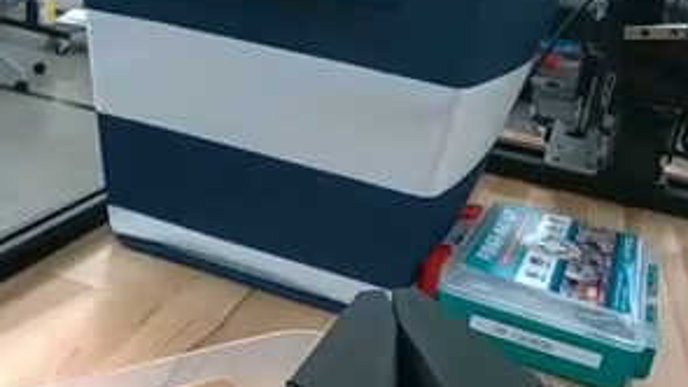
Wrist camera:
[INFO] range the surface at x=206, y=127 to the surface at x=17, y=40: 181.1 inches.
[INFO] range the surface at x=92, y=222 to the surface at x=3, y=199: 91.1 inches.
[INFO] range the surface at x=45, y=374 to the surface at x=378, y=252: 7.5 inches.
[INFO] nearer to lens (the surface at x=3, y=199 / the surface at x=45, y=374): The surface at x=45, y=374.
